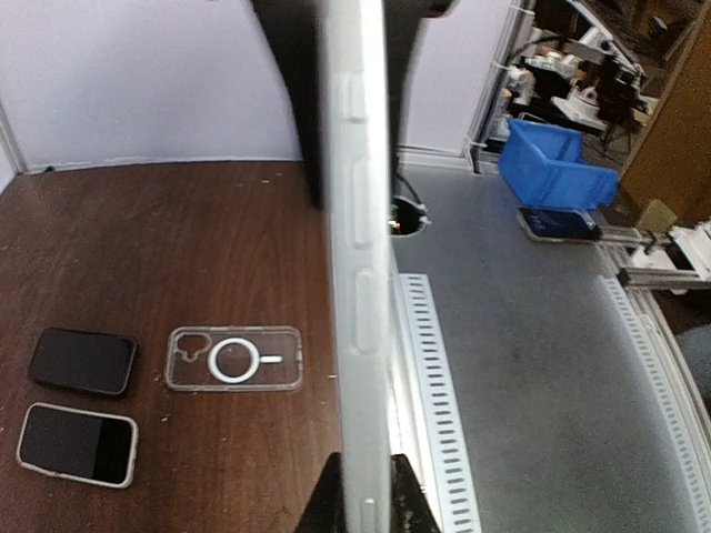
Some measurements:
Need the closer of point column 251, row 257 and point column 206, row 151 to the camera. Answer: point column 251, row 257
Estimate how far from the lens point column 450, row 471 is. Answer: 343 millimetres
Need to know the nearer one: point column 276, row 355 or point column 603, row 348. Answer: point column 276, row 355
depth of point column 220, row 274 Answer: 466 millimetres
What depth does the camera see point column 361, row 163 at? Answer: 50 millimetres
